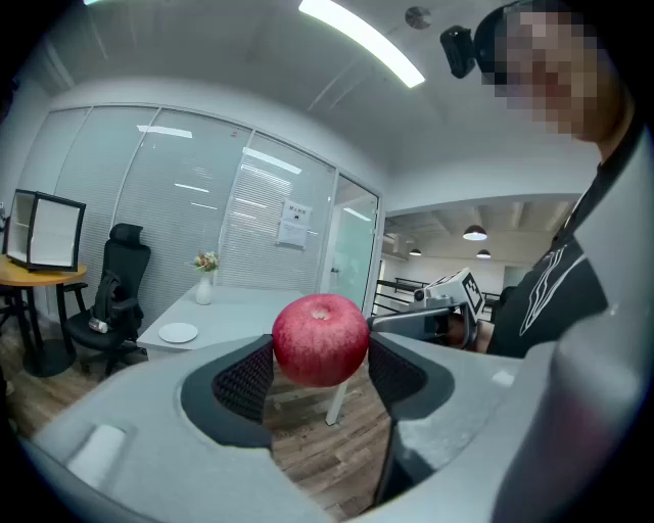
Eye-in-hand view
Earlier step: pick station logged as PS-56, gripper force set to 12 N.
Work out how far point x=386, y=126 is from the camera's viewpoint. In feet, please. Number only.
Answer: 7.3
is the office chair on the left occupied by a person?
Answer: No, nobody's sitting in it.
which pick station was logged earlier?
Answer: The pick station logged was PS-56.
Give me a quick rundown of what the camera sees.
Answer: A gripper with dark, textured pads is holding a red apple in an office with frosted glass partitions and a wood-look floor. Behind it are a white table with a plate and a vase of flowers, plus a black office chair and a round wooden table with a black-framed box on it. A person in a dark top with a blurred face stands on the right.
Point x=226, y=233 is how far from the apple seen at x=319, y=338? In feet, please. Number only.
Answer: 5.1
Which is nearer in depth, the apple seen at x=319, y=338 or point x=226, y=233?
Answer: apple seen at x=319, y=338
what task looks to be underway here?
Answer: It looks like the gripper is picking up or moving an apple, possibly to the white plate.
